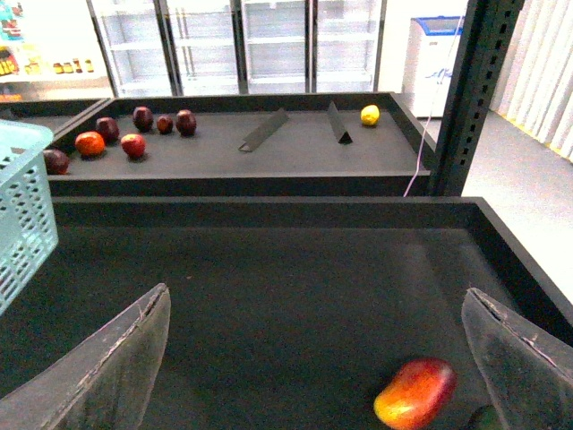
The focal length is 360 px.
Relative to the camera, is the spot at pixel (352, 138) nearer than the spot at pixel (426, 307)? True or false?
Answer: False.
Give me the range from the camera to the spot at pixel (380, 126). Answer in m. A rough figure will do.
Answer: 1.29
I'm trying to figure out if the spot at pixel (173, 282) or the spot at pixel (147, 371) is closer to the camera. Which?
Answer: spot at pixel (147, 371)
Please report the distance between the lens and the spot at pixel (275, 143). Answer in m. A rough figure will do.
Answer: 1.19
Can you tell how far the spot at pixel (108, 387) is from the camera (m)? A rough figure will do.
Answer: 0.07
